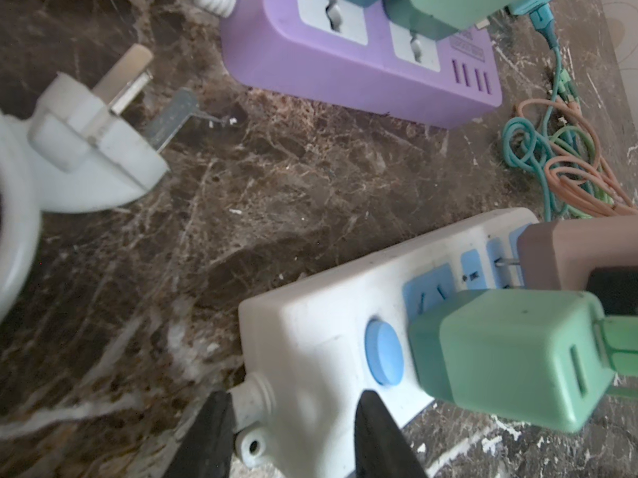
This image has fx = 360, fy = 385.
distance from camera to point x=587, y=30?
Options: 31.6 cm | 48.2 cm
48.2 cm
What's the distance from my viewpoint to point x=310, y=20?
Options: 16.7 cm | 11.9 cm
11.9 cm
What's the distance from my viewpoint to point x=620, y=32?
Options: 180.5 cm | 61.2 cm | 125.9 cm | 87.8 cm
61.2 cm
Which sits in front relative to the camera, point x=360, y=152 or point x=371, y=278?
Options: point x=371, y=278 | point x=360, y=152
point x=371, y=278
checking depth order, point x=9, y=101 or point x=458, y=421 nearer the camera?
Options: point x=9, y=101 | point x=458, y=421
point x=9, y=101
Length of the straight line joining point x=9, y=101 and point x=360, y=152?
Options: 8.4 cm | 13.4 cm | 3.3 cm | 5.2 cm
13.4 cm
